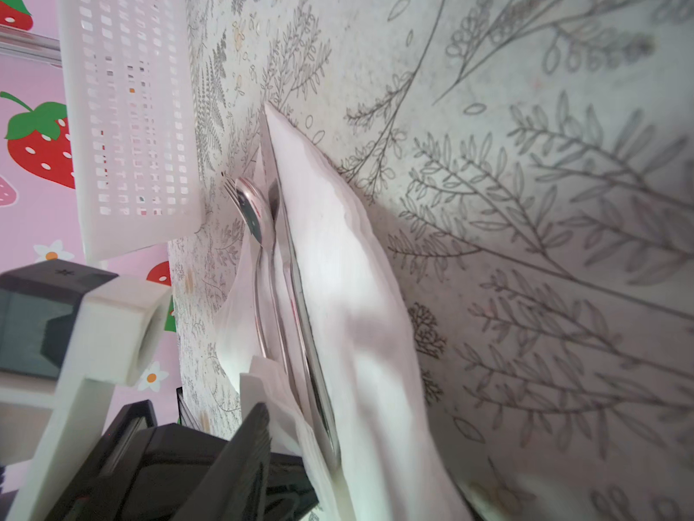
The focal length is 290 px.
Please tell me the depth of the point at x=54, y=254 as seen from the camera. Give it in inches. About 21.7 in.
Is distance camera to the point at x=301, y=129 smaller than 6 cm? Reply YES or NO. NO
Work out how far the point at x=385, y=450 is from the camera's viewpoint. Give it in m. Depth: 0.093 m.
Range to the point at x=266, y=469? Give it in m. Maybe 0.089 m.
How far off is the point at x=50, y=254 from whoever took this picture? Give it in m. The point at x=50, y=254 sits about 0.547 m away.
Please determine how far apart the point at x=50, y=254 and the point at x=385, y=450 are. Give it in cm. Close to 76.4 cm.
